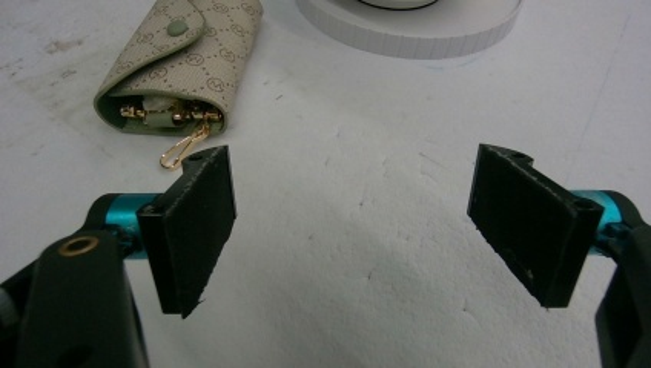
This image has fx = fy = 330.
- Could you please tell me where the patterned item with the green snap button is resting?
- It is lying on the white surface, to the left of the round white object.
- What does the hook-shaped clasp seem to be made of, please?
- It seems to be made of shiny gold-coloured metal.
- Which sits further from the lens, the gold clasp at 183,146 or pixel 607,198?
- Of pixel 607,198 and the gold clasp at 183,146, the more remote from the camera is the gold clasp at 183,146.
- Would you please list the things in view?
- A beige patterned pouch with a gold clasp, a round white object, black gripper fingers, and a white surface.
